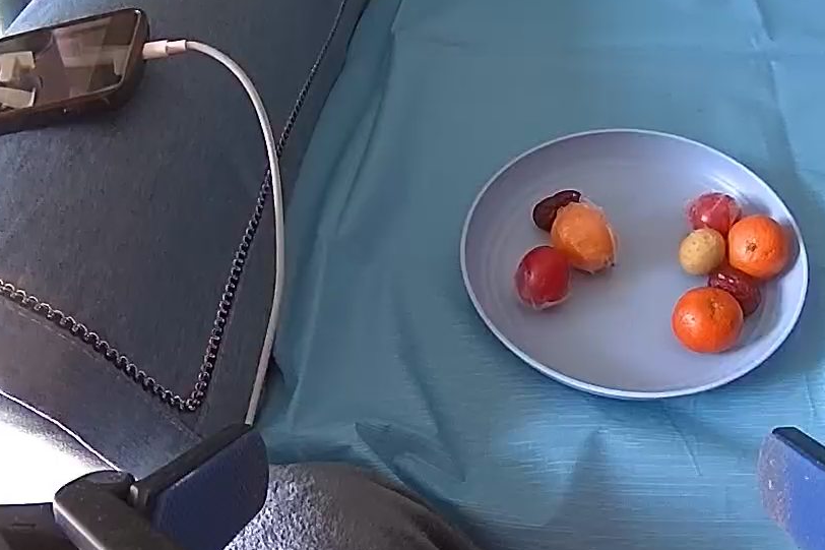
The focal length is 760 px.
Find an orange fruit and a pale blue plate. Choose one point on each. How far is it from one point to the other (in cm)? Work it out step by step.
Orange fruit: pixel (706, 321), depth ~ 38.6 cm
Pale blue plate: pixel (611, 344), depth ~ 40.4 cm
Gap across the image ~ 5.0 cm
Depth gap = 40.4 - 38.6 = 1.8 cm
Straight-line distance = sqrt(gap across the image**2 + depth gap**2) = sqrt(5.0**2 + 1.8**2) = 5.3 cm
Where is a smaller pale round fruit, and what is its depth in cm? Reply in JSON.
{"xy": [701, 252], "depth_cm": 42.0}
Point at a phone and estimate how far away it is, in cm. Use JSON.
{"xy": [35, 77], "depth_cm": 32.0}
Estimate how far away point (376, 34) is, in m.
0.621
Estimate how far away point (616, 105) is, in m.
0.543
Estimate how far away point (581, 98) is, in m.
0.550
